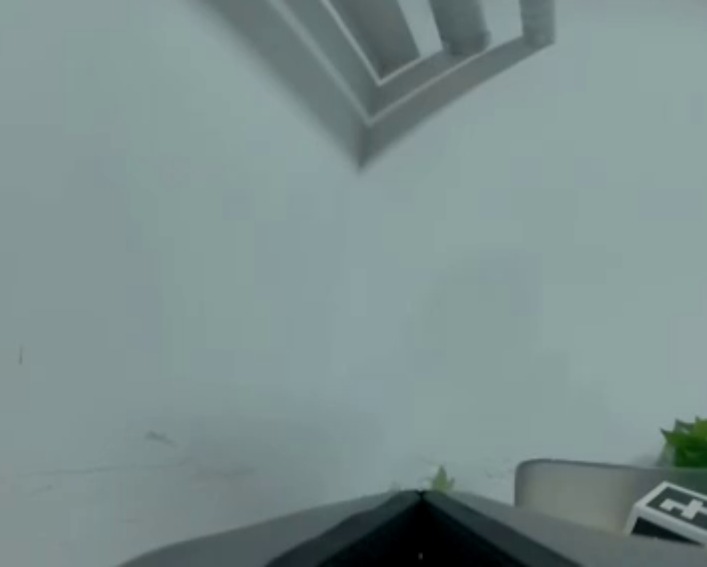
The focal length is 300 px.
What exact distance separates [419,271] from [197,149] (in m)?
0.447

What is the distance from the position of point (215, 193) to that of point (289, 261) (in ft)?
0.604

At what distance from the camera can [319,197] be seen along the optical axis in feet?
2.184

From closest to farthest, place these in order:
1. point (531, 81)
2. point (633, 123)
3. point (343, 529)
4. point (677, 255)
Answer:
point (343, 529), point (677, 255), point (633, 123), point (531, 81)

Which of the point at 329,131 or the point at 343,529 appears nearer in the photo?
the point at 343,529

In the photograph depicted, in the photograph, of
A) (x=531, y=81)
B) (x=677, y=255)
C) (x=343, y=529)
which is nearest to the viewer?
(x=343, y=529)

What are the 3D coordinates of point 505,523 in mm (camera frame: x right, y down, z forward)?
(41, 68, 60)

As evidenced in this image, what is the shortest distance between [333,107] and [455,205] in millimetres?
371

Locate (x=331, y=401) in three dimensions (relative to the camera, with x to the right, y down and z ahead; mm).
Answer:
(-57, 267, 662)

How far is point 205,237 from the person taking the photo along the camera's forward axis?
0.439 metres

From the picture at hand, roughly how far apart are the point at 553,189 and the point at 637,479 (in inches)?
21.02

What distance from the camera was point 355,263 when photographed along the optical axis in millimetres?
719

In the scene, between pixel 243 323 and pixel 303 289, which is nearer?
pixel 243 323

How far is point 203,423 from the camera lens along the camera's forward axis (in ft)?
1.320

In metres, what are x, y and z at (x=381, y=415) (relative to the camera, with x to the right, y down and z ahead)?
(0.052, 0.275, 0.587)

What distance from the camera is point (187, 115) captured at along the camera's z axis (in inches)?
15.98

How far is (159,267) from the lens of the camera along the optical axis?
14.87 inches

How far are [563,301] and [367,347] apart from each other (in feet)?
1.343

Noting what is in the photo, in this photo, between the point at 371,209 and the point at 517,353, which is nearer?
the point at 517,353

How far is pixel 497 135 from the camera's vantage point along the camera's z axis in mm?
615

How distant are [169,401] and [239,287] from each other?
19.9 cm

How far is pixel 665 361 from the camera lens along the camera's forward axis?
0.328m

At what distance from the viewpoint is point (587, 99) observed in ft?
1.715
